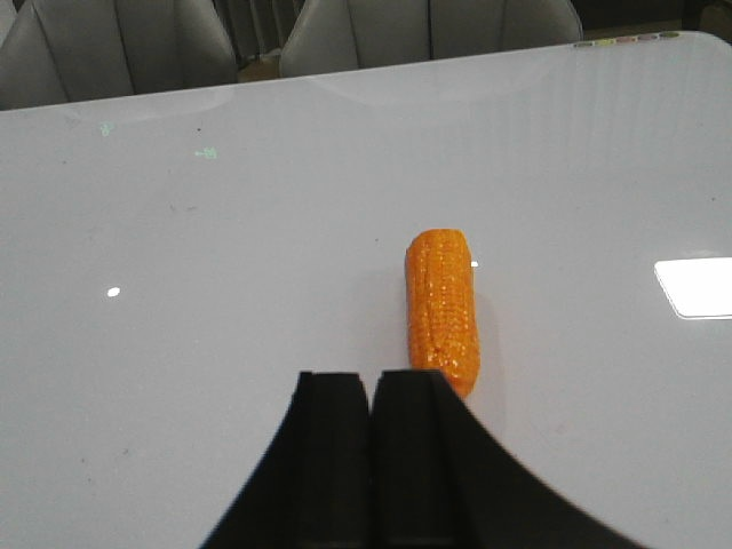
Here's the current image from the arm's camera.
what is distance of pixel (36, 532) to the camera around 0.281 meters
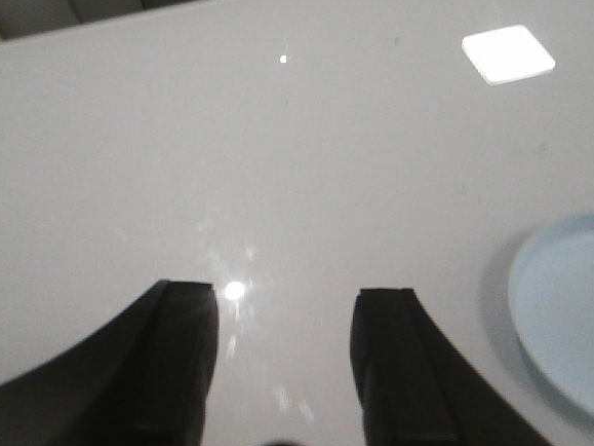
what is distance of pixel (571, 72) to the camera around 0.527 meters
